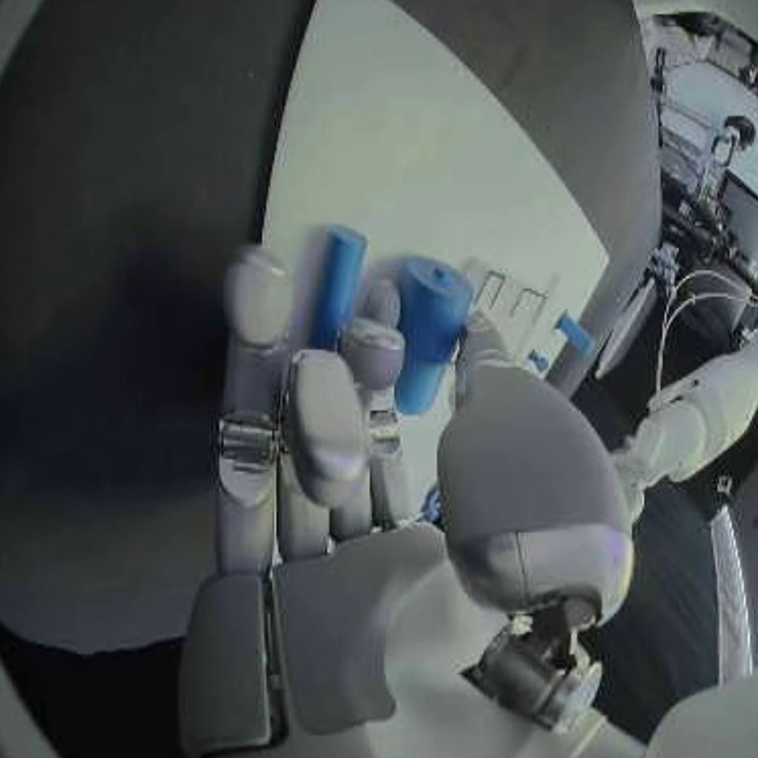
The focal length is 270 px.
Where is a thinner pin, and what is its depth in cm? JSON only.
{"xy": [334, 287], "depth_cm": 9.1}
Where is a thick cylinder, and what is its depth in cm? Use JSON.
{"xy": [427, 328], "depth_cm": 11.6}
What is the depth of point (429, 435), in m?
0.234
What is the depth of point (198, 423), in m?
0.103
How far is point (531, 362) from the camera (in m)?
0.271
